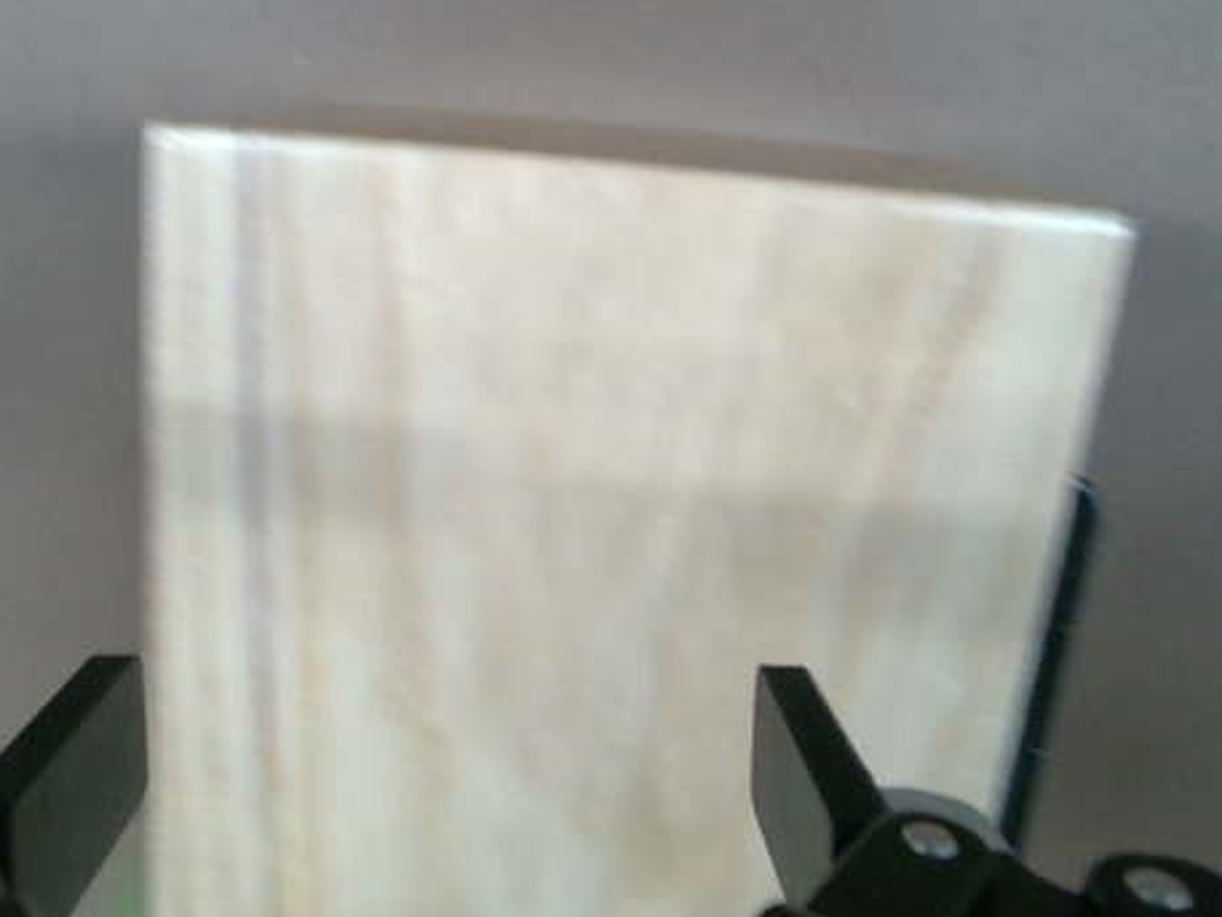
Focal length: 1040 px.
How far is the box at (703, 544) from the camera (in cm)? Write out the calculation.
Actual size: about 26.2 cm
Edge pixels: (148, 544), (1060, 544)
Size in pixels = 1060 - 148 = 912 px
Depth = focal length * actual size / size in pixels = 1040 * 26.2 / 912 = 29.9 cm
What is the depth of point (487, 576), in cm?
30.4
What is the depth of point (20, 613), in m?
0.572
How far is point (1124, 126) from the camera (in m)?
0.450
